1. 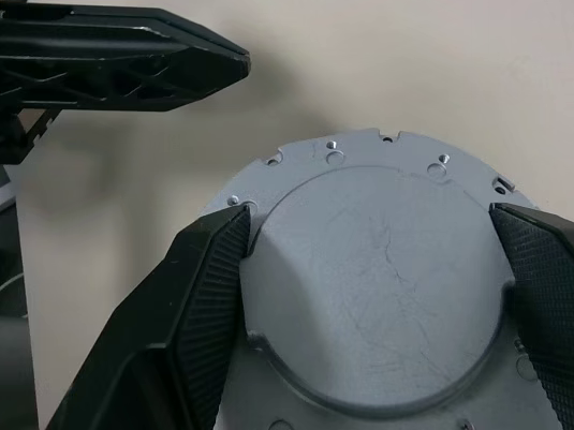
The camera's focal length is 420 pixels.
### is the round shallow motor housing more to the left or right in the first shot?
right

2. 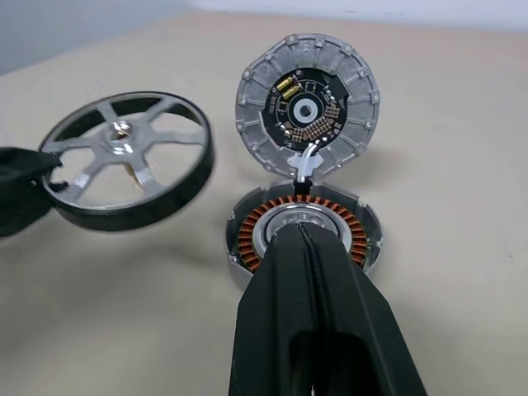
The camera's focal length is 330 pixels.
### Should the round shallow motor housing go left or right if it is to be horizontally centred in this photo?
right

